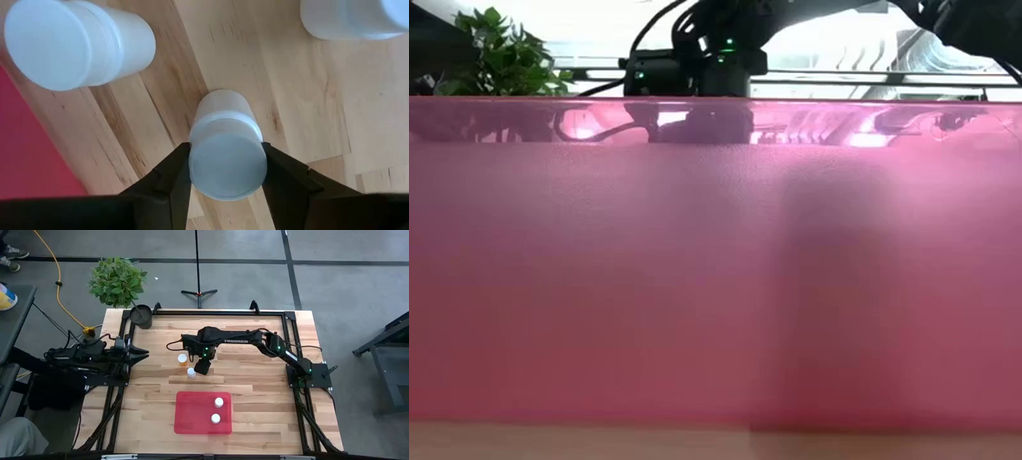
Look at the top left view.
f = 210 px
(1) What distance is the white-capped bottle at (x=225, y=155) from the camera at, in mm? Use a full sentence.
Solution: Looking through the camera, the white-capped bottle at (x=225, y=155) is about 90 millimetres away.
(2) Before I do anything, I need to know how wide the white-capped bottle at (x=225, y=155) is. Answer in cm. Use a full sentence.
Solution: Measured across, the white-capped bottle at (x=225, y=155) comes to 3.1 centimetres.
